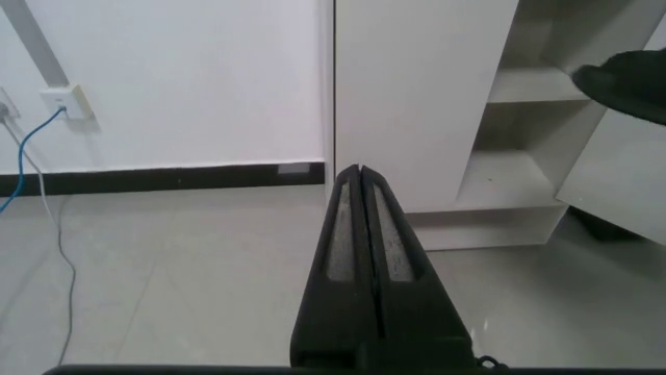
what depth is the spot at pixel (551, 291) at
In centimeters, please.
64.4
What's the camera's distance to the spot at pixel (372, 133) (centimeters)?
50.0
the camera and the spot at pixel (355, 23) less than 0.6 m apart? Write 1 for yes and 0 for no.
1
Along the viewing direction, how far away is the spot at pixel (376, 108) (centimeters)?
47.4
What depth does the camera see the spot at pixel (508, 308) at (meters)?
0.617
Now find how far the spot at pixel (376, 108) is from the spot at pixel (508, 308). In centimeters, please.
44.6
